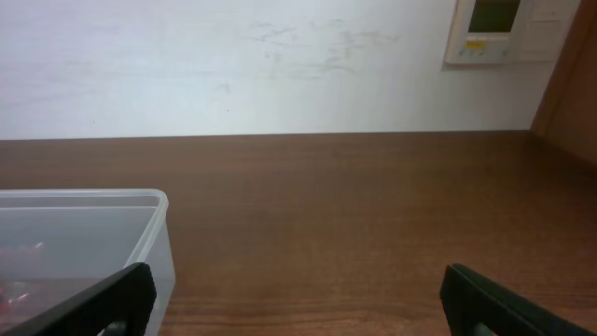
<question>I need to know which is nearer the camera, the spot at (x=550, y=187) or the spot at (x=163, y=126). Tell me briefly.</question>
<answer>Closer: the spot at (x=550, y=187)</answer>
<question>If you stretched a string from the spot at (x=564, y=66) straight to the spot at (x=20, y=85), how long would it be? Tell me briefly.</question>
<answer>About 103.8 centimeters apart.</answer>
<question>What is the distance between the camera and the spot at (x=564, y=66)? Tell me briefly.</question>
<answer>It's roughly 58.9 centimeters from the lens.</answer>
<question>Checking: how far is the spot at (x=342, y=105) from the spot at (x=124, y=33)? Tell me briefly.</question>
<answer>Roughly 41.9 centimeters in a straight line.</answer>
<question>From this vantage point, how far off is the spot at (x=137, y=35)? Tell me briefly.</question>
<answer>Roughly 52.7 centimeters from the viewpoint.</answer>
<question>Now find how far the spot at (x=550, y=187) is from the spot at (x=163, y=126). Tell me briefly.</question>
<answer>I'd say 68.6 centimeters.</answer>
